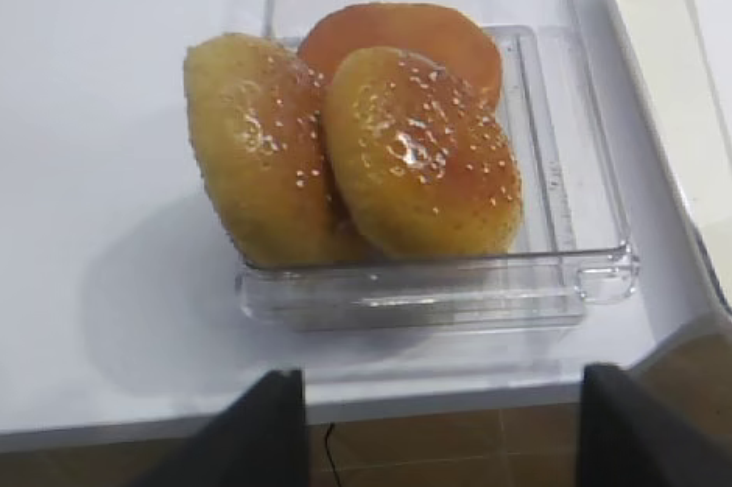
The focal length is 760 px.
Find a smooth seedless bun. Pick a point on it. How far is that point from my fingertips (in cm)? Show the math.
Where the fingertips would meet: at (441, 450), depth ≈ 12.1 cm
Smooth seedless bun: at (401, 33), depth ≈ 35.6 cm
Forward = object depth − fingertip depth = 35.6 − 12.1 = 23.5 cm
Right of the fingertips ≈ -1.7 cm
Down from the fingertips ≈ -14.0 cm
Straight-line distance = √(forward² + right² + down²) = √(23.5² + (-1.7)² + (-14.0)²) = 27.4 cm
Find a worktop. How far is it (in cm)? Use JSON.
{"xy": [73, 123], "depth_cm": 36.2}
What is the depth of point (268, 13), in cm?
38.9
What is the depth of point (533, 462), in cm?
117.6
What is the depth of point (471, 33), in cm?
35.9
